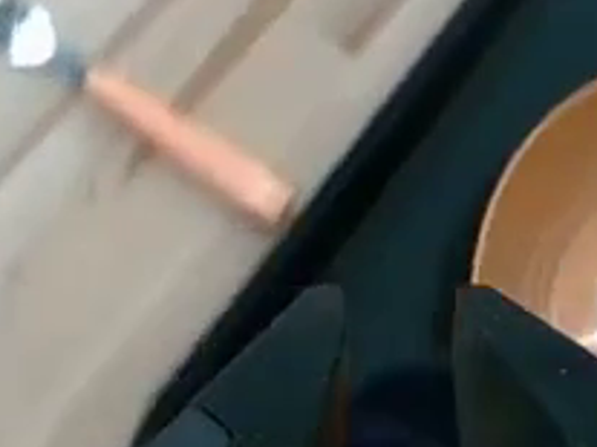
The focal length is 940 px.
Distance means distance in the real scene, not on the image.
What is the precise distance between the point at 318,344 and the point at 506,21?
1.293ft

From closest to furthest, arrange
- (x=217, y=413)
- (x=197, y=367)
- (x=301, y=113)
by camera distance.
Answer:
(x=217, y=413) < (x=197, y=367) < (x=301, y=113)

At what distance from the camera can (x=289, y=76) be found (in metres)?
0.442

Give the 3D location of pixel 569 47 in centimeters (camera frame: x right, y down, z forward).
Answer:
(13.4, -8.7, 45.3)

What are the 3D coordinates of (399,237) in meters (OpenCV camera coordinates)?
(0.045, 0.006, 0.418)

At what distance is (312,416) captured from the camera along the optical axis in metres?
0.073

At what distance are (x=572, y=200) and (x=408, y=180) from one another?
0.246 feet

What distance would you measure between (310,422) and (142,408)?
13.16 inches

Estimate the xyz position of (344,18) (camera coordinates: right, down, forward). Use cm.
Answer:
(2.3, -10.1, 45.3)

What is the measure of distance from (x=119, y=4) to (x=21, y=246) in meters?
0.126

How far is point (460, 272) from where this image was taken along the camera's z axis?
0.417 meters

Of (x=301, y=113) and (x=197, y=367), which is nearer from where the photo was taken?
(x=197, y=367)

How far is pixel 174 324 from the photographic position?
405mm

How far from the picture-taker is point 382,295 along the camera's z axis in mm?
411

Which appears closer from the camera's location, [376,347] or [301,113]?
[376,347]

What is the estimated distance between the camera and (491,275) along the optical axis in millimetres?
397

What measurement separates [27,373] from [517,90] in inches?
10.10

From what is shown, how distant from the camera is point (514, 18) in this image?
45.5cm

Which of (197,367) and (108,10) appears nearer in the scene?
(197,367)

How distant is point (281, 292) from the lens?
39.8 centimetres

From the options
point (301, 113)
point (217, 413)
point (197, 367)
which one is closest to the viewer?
point (217, 413)

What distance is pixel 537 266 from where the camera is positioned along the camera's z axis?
413 mm

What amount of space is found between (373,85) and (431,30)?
42mm
